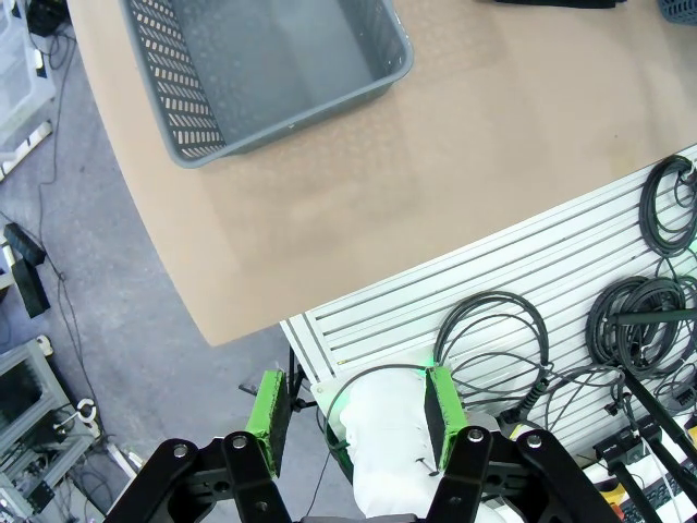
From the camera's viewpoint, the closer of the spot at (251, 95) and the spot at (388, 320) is the spot at (251, 95).
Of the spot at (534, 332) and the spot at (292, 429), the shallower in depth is the spot at (534, 332).
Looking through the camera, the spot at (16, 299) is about 151cm away.
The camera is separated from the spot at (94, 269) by 144cm.
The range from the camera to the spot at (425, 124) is 41cm.
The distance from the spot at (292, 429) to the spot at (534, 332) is 126cm.
